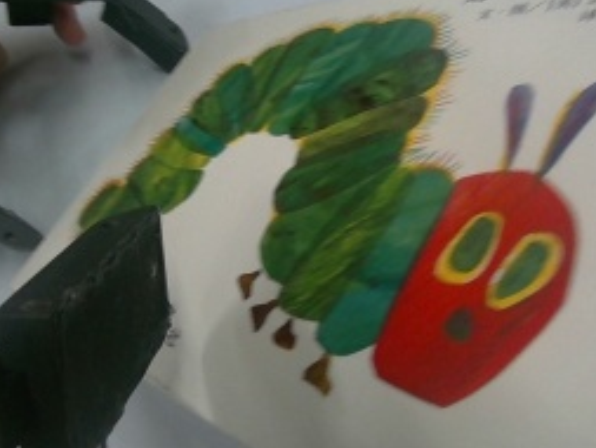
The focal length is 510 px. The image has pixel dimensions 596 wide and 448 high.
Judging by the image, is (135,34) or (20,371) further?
(135,34)

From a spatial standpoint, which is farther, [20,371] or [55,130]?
[55,130]

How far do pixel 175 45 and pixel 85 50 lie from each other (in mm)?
68

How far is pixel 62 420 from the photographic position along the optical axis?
0.07 m

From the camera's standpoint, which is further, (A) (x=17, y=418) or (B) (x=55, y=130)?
(B) (x=55, y=130)

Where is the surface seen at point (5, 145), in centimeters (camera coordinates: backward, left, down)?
(-23.9, 13.4, -3.6)

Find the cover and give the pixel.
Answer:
(484,213)

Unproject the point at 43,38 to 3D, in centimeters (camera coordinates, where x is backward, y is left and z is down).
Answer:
(-27.3, 13.5, -9.9)

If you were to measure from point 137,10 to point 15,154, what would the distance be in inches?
3.37

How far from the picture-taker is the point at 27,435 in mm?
68

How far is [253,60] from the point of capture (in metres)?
0.18

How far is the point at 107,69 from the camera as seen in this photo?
24.7 centimetres

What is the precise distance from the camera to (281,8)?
0.23m

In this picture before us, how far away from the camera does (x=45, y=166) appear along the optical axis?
0.23m

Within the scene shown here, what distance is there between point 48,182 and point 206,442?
0.433ft

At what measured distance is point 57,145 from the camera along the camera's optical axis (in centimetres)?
22.9

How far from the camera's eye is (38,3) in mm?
216
